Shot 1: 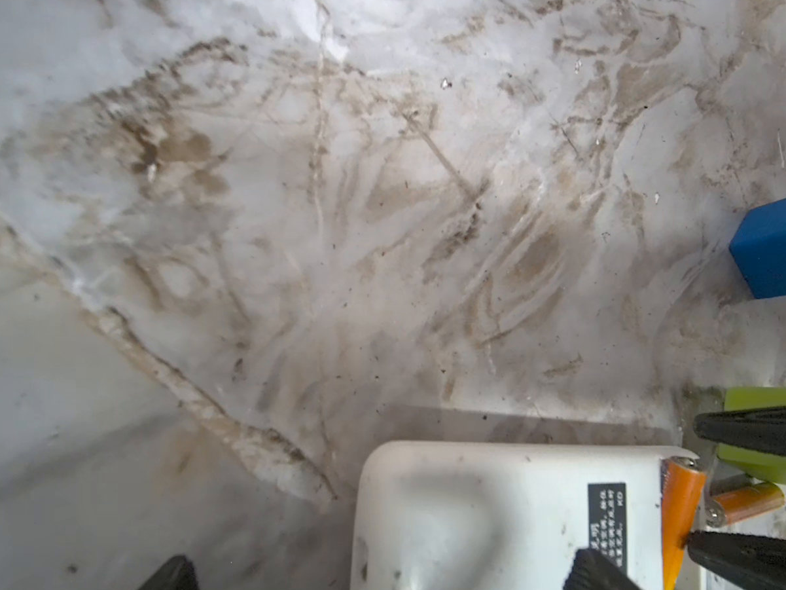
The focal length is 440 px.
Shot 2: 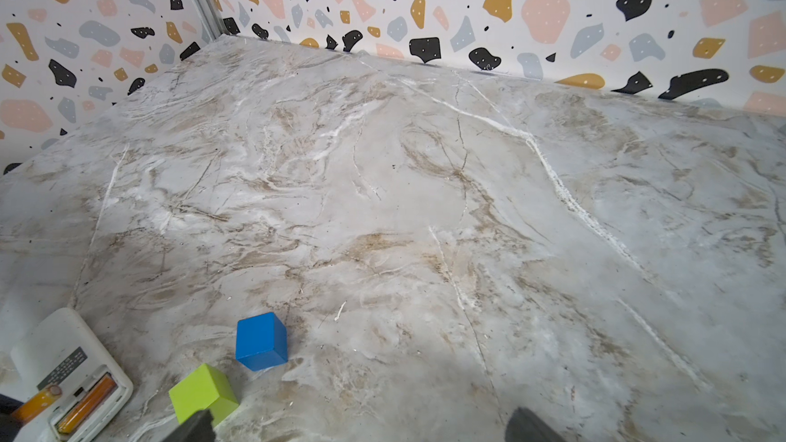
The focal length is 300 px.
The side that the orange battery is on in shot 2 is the left.
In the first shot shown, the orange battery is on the right.
